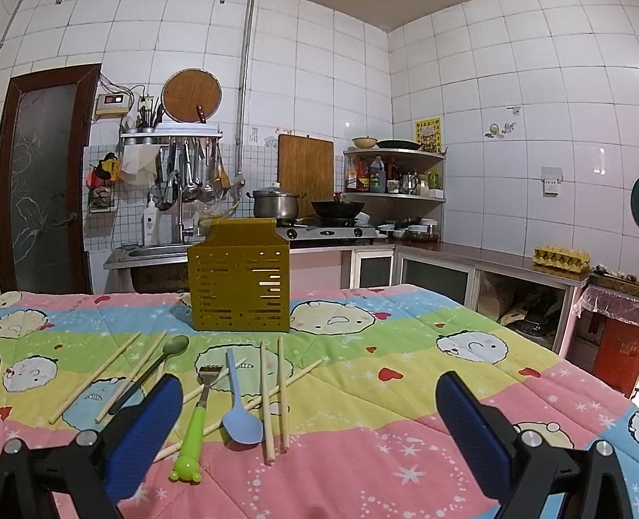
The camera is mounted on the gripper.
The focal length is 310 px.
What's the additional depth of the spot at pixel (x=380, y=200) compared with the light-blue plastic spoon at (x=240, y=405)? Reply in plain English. Just about 211 cm.
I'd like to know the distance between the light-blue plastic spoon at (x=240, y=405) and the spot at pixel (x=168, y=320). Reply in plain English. Close to 28 cm.
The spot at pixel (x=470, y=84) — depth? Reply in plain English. 178 cm, roughly.
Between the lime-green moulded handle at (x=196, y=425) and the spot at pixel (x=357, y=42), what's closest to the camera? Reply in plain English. the lime-green moulded handle at (x=196, y=425)
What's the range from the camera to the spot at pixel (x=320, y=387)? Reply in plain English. 30 cm.
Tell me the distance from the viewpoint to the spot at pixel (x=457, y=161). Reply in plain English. It's 199 cm away.
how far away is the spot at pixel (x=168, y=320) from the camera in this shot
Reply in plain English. Roughly 46 cm.
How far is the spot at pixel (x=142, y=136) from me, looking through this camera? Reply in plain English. Maybe 137 cm.
